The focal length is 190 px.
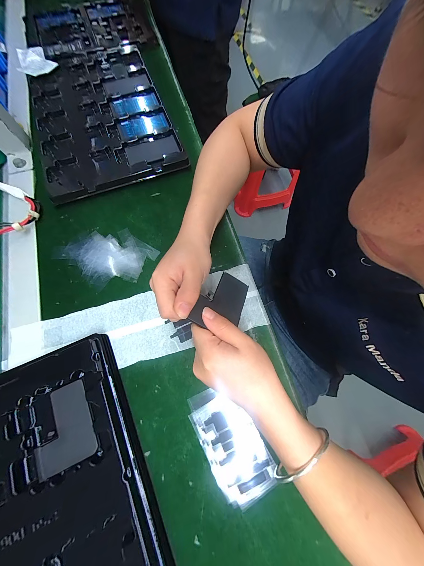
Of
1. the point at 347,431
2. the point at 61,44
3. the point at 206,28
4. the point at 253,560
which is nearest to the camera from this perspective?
the point at 253,560

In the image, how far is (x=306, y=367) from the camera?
0.442 meters

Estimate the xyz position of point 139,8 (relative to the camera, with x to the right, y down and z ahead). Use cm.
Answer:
(-17.1, -64.6, 45.2)

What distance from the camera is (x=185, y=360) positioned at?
25.0 centimetres

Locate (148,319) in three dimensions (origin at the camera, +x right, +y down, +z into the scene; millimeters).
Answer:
(-88, 50, 266)

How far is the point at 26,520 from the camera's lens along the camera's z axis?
0.178 meters

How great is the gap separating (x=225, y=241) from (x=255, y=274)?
0.249 meters

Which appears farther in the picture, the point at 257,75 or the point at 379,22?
the point at 257,75

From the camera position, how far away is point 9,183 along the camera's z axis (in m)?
0.319

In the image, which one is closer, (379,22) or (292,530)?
(379,22)

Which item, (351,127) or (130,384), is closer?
(351,127)

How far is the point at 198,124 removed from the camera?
2.177 ft

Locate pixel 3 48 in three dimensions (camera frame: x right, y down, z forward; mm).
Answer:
(-441, -494, 405)

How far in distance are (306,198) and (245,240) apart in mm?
308

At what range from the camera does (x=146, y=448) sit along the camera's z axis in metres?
0.222

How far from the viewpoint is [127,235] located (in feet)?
0.984

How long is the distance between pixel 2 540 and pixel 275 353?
31.7 centimetres

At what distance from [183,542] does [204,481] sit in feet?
0.179

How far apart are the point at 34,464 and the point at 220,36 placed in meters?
0.894

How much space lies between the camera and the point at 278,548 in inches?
7.93

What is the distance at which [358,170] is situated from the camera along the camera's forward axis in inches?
7.58

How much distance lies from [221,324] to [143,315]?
135 millimetres

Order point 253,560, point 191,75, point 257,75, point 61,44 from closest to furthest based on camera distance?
1. point 253,560
2. point 61,44
3. point 191,75
4. point 257,75
